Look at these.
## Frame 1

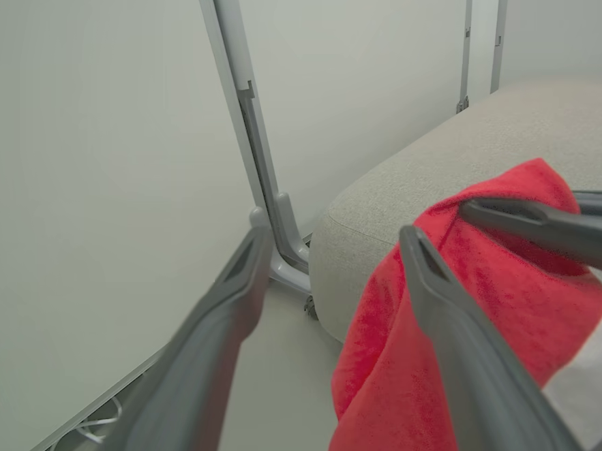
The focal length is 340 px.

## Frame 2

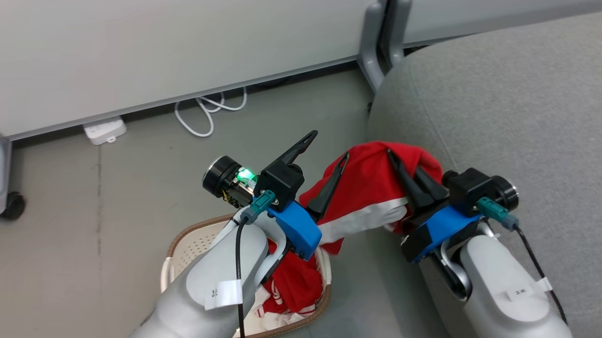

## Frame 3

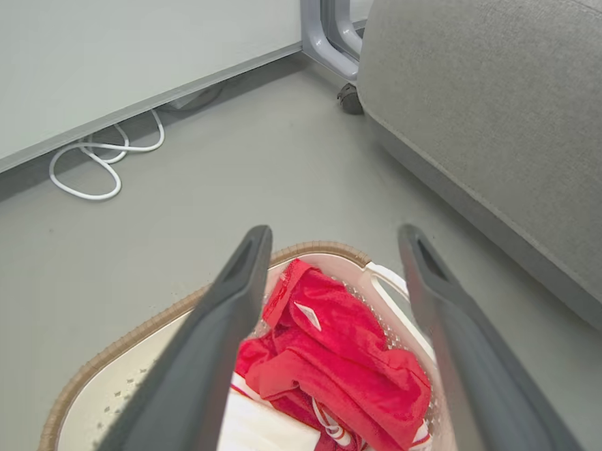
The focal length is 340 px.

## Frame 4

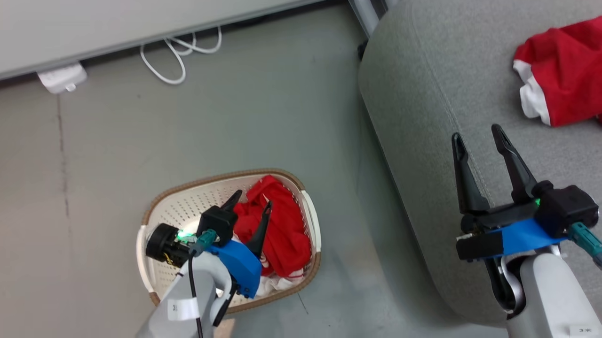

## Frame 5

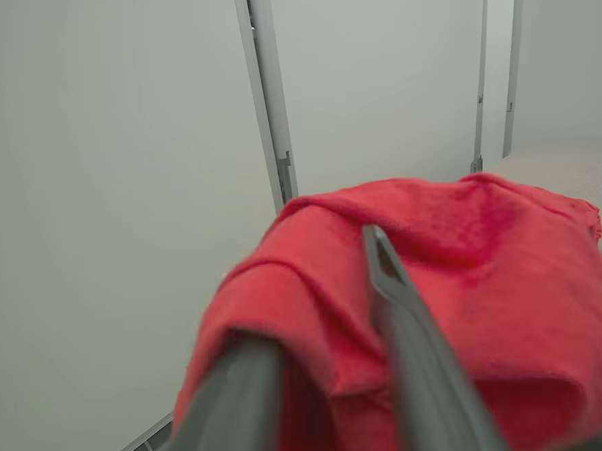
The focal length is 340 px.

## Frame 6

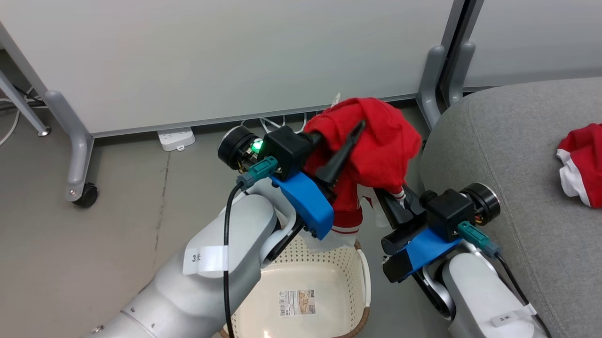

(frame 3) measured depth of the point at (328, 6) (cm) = 65.4
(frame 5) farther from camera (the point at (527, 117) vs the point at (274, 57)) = point at (527, 117)
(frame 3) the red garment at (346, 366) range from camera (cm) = 32.5
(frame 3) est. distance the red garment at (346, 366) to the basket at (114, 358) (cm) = 19.8
